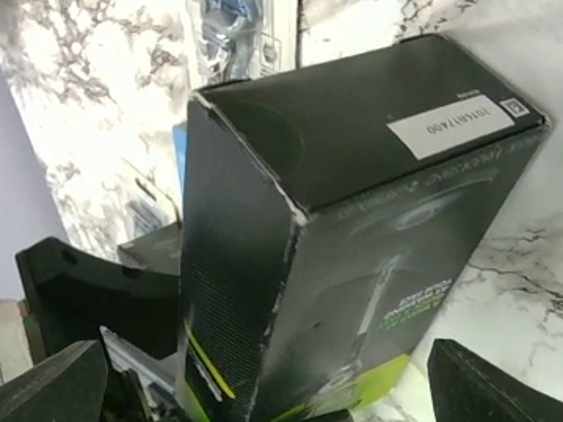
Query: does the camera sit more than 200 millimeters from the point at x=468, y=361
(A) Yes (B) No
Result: B
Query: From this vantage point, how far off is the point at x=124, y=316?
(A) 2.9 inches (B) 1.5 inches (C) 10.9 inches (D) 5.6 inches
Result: C
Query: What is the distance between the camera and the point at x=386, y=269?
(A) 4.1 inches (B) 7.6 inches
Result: B
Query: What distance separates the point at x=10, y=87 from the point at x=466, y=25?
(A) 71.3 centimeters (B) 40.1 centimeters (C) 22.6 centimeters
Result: A
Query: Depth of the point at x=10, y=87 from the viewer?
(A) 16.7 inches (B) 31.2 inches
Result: B
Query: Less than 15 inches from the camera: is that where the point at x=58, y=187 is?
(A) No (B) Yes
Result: A
